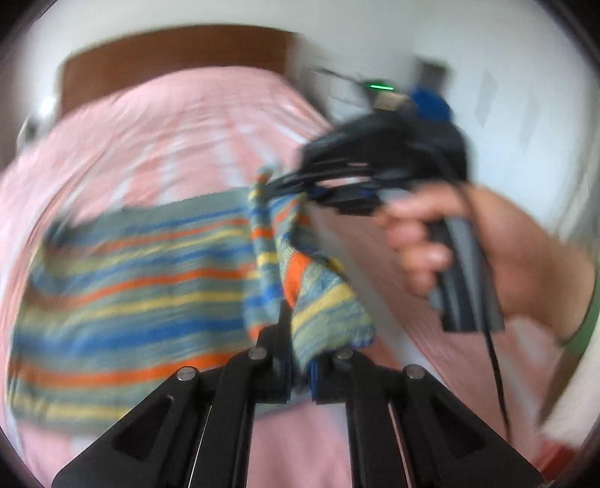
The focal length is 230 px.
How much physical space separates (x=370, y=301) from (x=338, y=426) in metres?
0.121

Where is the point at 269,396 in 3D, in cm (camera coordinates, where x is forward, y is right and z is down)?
(6.5, -0.9, 4.9)

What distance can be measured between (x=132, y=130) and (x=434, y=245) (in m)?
0.889

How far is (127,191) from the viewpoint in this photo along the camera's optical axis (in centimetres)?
28.9

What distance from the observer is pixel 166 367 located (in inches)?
4.67

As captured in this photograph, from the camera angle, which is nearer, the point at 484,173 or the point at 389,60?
the point at 484,173

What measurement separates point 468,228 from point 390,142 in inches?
3.29

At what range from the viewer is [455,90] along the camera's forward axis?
1221 millimetres

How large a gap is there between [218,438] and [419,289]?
0.145 meters

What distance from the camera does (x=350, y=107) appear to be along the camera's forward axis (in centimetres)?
132.0

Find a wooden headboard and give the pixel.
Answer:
[175, 49]

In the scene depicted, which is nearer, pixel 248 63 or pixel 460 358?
pixel 460 358

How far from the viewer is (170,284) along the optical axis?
172 mm

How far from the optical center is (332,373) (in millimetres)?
73

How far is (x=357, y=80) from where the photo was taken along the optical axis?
158.6 cm

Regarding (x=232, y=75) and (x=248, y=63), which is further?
(x=248, y=63)

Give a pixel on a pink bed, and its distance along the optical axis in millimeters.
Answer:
[179, 124], 627 millimeters

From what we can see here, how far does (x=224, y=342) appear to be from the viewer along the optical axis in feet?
0.442

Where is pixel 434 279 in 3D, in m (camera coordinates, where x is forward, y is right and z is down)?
(0.137, 0.093, 0.021)
